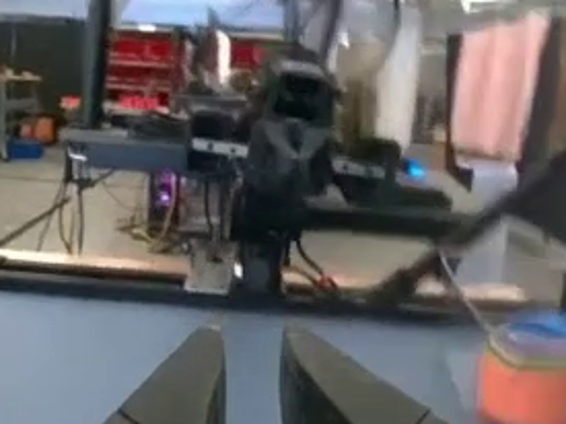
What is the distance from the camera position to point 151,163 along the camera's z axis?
1.18 m

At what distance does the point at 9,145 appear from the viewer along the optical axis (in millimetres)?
5397

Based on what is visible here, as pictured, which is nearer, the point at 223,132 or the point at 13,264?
the point at 223,132

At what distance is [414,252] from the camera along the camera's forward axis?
3.845 feet

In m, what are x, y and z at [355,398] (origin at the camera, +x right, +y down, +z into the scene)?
(0.008, 0.022, 0.079)

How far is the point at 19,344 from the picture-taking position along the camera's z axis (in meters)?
0.60

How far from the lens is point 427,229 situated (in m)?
1.15

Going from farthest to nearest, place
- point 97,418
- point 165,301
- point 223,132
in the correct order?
point 165,301 > point 223,132 > point 97,418

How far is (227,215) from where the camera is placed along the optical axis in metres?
0.74

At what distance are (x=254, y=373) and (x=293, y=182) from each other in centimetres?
17.6

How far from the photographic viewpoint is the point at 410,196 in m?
1.17

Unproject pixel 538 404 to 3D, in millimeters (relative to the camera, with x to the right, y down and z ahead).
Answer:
(183, 140, 506)

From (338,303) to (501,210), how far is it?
199 millimetres

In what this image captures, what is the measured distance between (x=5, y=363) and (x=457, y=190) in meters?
0.95

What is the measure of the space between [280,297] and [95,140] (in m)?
0.59

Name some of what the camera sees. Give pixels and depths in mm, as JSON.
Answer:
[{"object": "orange cup", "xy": [534, 383], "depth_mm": 501}]

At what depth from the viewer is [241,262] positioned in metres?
0.77

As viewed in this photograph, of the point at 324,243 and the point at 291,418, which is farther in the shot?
the point at 324,243
